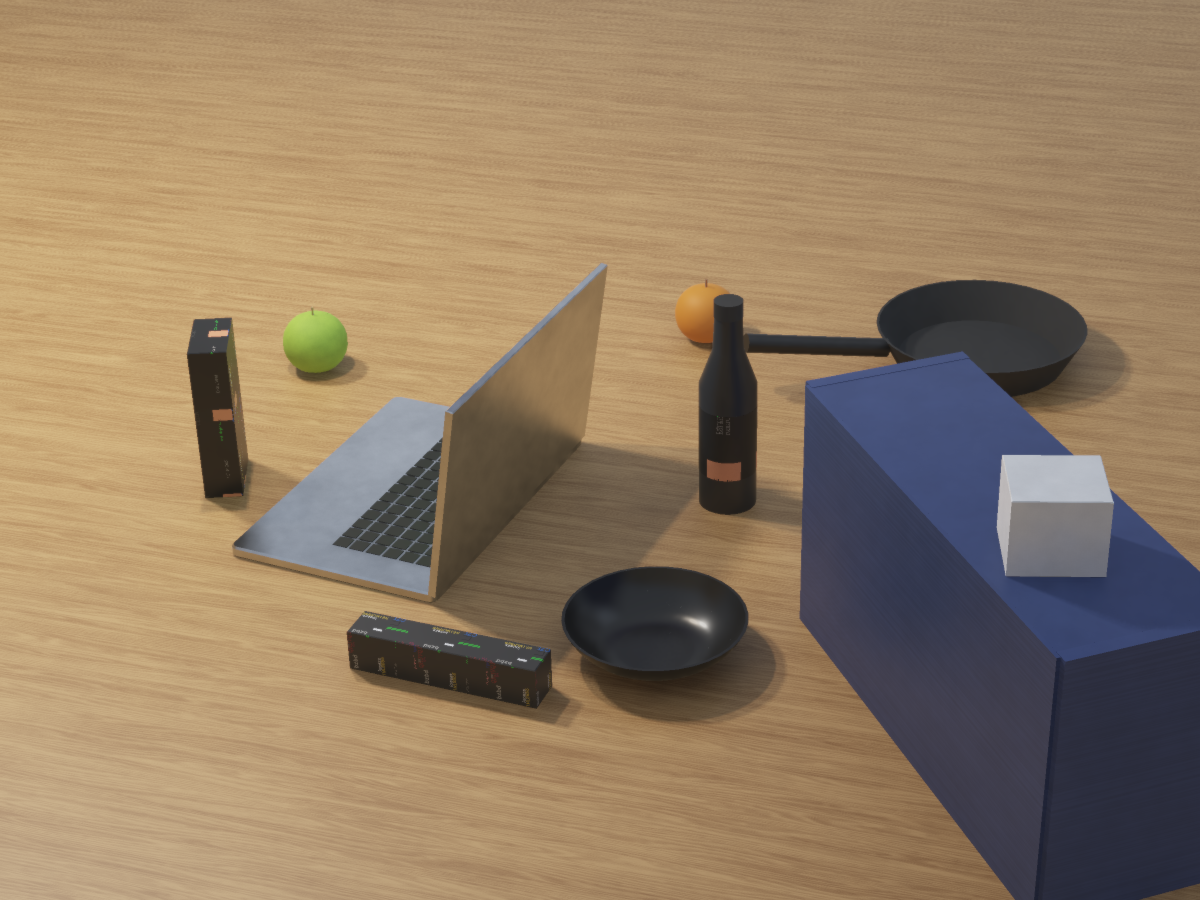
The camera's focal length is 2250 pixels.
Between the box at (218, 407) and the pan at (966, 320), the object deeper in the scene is the pan.
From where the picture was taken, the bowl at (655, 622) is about 7.0 ft away.
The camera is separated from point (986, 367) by 8.5 ft.
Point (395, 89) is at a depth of 11.2 ft.
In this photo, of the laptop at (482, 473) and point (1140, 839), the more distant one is the laptop at (482, 473).
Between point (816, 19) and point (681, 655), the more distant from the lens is point (816, 19).
